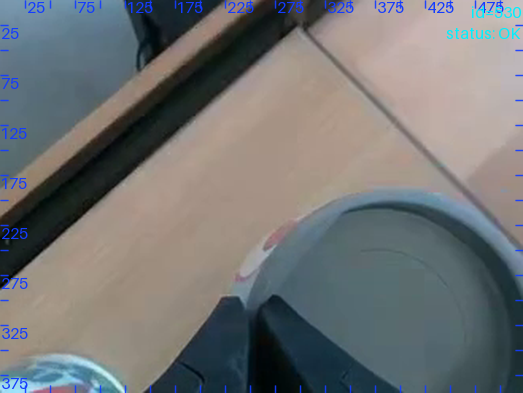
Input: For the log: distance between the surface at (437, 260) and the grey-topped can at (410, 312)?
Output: Around 0.013 m.
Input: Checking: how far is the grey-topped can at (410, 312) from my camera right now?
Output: The depth is 0.113 m.
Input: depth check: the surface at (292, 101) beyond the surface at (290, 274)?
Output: Yep
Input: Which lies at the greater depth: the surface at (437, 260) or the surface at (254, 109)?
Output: the surface at (254, 109)
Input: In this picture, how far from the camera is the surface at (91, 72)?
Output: It's about 1.112 m away.
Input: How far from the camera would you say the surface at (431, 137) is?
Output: Somewhere near 0.247 m.
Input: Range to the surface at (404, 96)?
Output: Estimated at 0.250 m.
